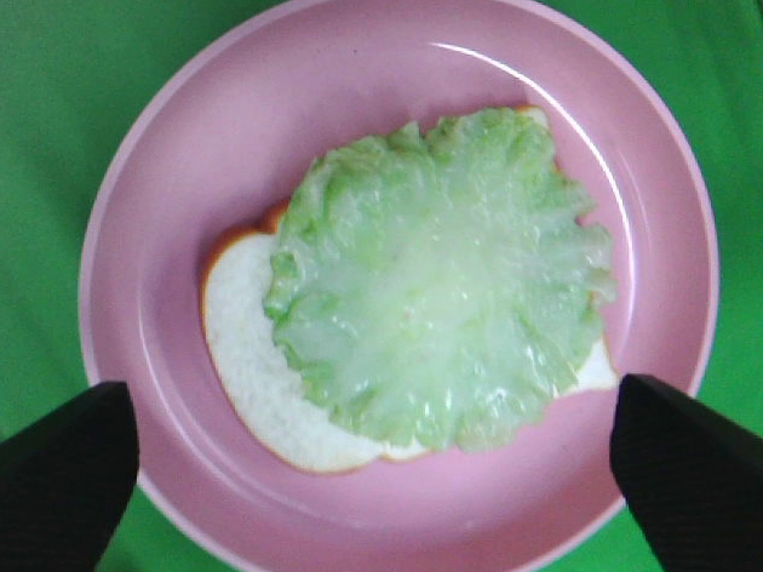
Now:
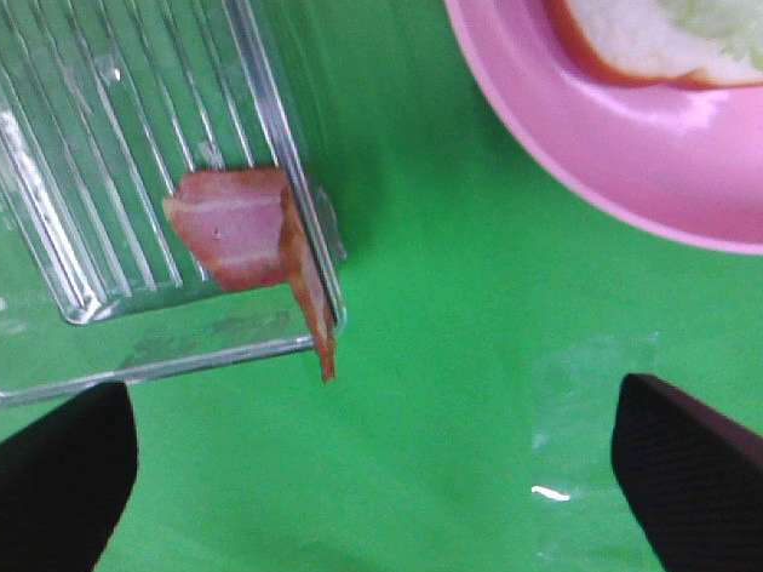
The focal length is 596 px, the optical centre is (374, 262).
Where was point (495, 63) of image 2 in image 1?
[207, 500]
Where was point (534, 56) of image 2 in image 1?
[250, 461]
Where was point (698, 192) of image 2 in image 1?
[423, 536]
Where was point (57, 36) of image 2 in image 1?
out of view
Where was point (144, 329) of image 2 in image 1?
out of view
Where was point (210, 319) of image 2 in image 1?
out of view
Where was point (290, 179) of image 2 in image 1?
out of view
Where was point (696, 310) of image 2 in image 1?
out of view
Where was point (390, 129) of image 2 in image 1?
[139, 544]
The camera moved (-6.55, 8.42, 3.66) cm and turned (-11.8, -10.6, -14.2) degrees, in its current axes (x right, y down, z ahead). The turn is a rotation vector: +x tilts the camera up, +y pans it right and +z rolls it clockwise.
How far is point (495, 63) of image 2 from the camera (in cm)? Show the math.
Same point in image 1: (207, 500)
Lens distortion: small
Without the rotation = (207, 500) rotated by (11.8, 10.6, 14.2) degrees = (292, 331)
Shift in y = 331 − 63 = 268 px
Pixels from centre = 331 − 262 = 69 px
Depth = (focal length × move down − pixels from centre × move ahead) / shift = (596 × 8.42 − 69 × 3.66) / 268 = (5018.32 − 252.54) / 268 = 4765.78 / 268 = 17.8 cm
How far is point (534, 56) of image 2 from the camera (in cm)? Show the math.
Same point in image 1: (250, 461)
Lens distortion: small
Without the rotation = (250, 461) rotated by (11.8, 10.6, 14.2) degrees = (337, 309)
Shift in y = 309 − 56 = 253 px
Pixels from centre = 309 − 262 = 47 px
Depth = (focal length × move down − pixels from centre × move ahead) / shift = (596 × 8.42 − 47 × 3.66) / 253 = (5018.32 − 172.02) / 253 = 4846.3 / 253 = 19.2 cm
